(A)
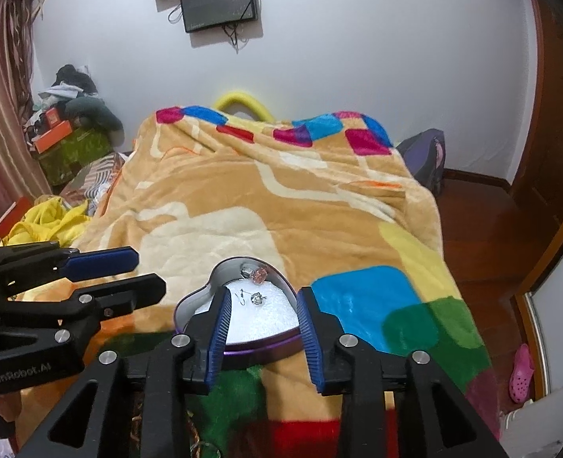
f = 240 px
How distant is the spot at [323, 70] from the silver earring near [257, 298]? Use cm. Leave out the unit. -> 132.5
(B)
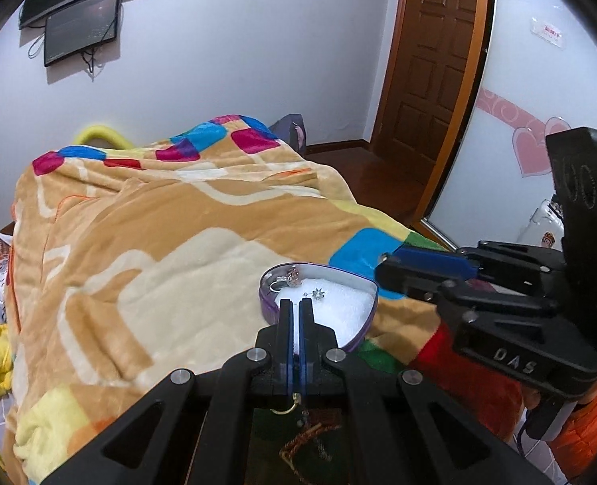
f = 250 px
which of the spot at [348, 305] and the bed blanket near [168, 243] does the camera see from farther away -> bed blanket near [168, 243]
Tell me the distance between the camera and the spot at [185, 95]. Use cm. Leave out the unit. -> 103.7
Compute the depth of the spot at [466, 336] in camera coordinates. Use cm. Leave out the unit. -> 7.9
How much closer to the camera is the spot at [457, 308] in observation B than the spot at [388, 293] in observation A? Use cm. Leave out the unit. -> 12.2
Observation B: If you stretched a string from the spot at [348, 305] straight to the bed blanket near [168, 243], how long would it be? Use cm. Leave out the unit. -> 19.9
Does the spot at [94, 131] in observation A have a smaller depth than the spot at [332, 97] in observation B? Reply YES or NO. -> YES
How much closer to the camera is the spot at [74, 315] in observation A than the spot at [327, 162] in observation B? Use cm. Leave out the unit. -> 173.1
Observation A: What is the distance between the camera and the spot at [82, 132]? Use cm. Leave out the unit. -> 113.6
